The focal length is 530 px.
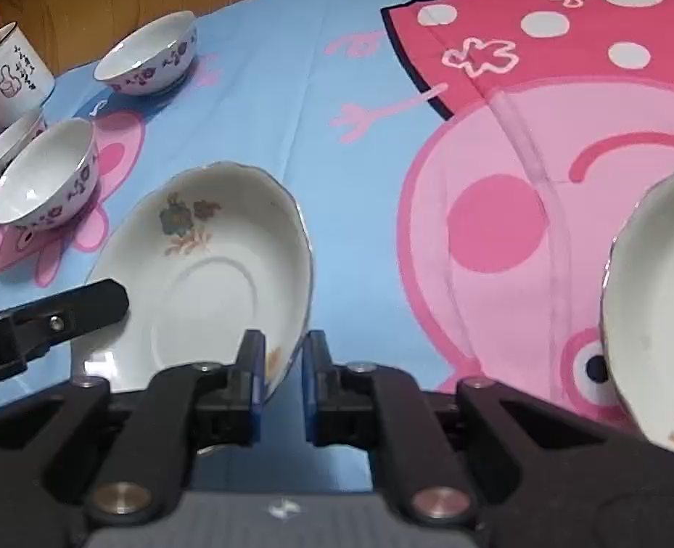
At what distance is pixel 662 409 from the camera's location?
0.144 meters

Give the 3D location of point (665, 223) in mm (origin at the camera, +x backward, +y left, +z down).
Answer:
(-161, -114, -14)

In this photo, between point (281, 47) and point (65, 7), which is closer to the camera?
point (281, 47)

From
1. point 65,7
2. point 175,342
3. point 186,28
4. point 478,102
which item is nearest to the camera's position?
point 175,342

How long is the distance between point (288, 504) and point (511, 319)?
152mm

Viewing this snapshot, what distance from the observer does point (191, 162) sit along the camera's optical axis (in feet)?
1.039

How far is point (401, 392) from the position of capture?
94 millimetres

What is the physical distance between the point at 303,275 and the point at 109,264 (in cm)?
8.9

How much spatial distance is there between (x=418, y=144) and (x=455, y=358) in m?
0.112

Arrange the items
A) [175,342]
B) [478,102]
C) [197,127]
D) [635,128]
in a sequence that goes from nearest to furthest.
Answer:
[175,342]
[635,128]
[478,102]
[197,127]

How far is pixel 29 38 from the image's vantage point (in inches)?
20.54

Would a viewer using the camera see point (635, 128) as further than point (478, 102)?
No

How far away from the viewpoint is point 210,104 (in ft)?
1.144

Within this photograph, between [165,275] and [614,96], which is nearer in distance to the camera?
[165,275]

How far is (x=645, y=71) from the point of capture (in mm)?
227

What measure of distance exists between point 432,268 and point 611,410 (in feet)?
0.301

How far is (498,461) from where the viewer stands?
72mm

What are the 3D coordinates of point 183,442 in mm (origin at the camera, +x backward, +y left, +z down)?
(-73, 21, 24)

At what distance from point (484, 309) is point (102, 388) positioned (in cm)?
14.9

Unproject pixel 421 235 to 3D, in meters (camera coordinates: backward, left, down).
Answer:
(-0.228, -0.036, -0.016)

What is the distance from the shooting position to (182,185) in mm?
192

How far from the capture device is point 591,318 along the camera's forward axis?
0.598 feet

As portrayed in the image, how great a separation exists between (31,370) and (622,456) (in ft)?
0.954
